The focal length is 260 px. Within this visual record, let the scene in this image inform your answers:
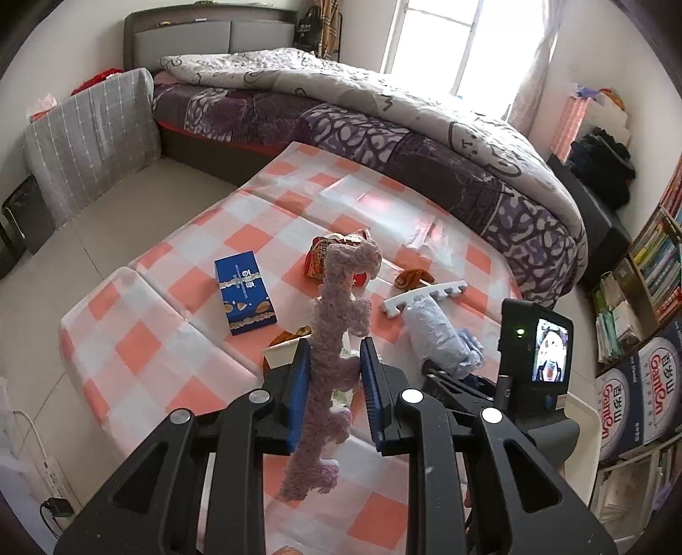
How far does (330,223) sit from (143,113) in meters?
1.15

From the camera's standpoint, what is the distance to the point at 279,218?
0.42m

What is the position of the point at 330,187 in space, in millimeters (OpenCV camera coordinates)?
(-11, -187, 493)

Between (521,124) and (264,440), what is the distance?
2.59 metres

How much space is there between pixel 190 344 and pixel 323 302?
23.3cm

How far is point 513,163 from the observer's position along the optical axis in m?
0.50

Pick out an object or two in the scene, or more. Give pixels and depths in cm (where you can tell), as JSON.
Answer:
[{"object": "blue box", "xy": [245, 293], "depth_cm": 30.2}, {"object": "grey cushion", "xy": [94, 137]}, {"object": "purple foam strip", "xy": [337, 342], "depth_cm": 11.4}, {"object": "purple quilt", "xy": [426, 141], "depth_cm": 55.2}, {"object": "checked cloth", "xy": [171, 342], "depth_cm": 26.4}]

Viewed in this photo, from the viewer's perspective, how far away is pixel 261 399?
3.02 inches

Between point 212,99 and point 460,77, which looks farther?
point 460,77

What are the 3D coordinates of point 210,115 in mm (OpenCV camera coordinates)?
(-440, -586, 708)

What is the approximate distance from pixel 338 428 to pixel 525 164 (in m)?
0.75

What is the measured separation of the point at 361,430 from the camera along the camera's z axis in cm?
24.3

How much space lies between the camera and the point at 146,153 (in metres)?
0.92

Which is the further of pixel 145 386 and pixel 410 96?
pixel 410 96

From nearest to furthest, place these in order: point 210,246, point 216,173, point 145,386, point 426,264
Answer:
point 145,386 → point 210,246 → point 426,264 → point 216,173

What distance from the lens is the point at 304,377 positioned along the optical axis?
9.8 centimetres

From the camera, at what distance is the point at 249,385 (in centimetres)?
25.5

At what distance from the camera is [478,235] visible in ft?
1.75
